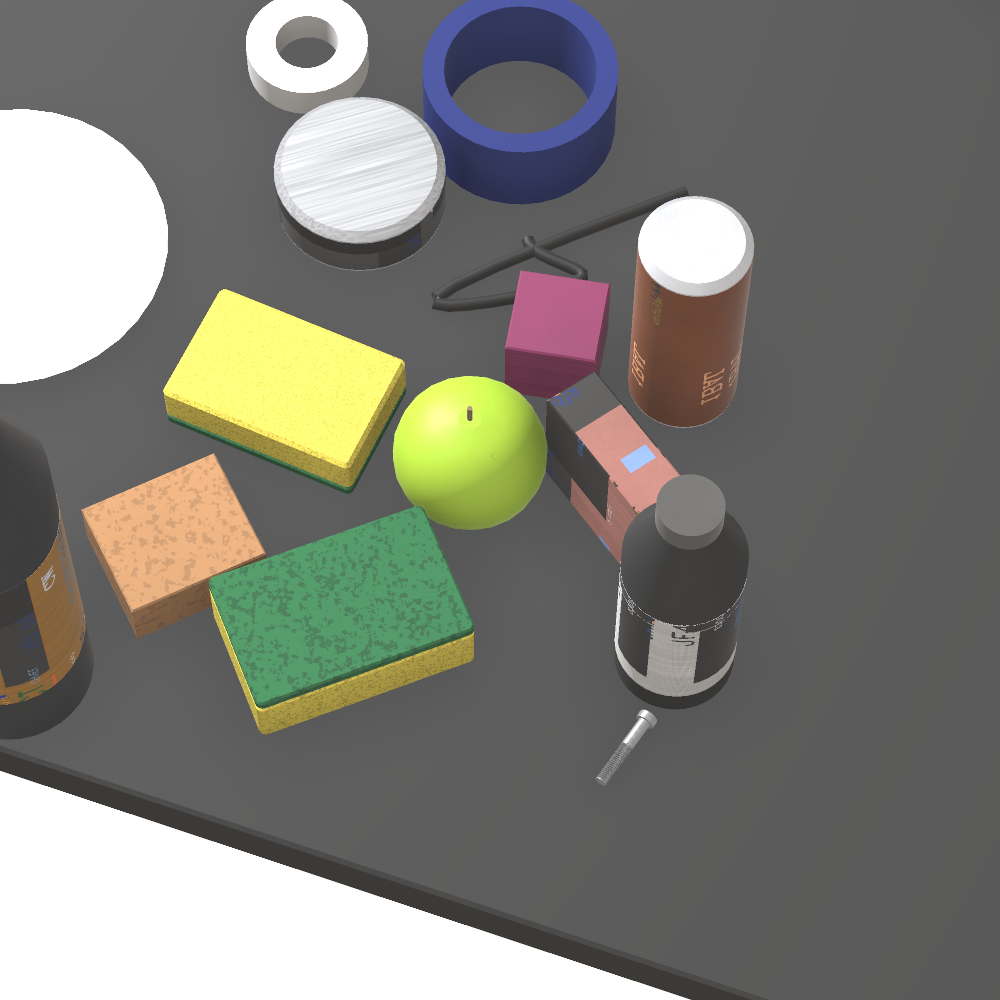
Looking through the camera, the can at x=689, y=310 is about 1.60 m away.
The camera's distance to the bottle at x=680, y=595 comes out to 1.54 m.
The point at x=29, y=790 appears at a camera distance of 2.59 m.
